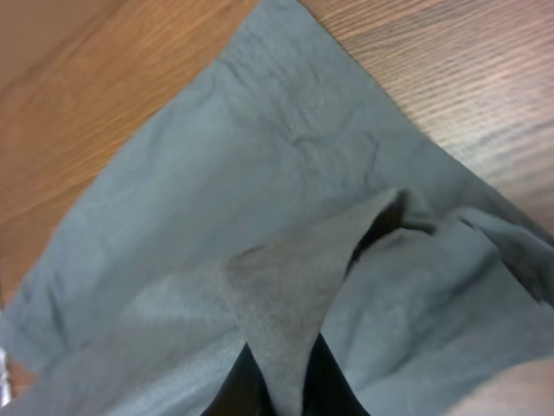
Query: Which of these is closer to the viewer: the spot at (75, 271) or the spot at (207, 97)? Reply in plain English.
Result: The spot at (207, 97) is nearer.
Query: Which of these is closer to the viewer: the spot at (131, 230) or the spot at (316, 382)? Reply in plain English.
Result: The spot at (316, 382) is nearer.
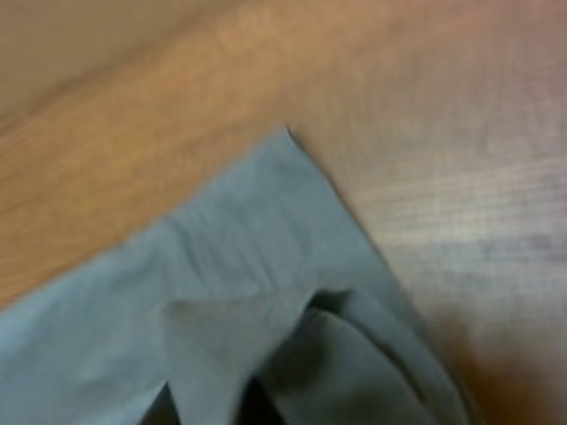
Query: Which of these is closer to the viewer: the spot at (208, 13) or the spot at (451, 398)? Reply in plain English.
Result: The spot at (451, 398) is nearer.
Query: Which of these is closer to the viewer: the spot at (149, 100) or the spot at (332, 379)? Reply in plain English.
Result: The spot at (332, 379) is nearer.
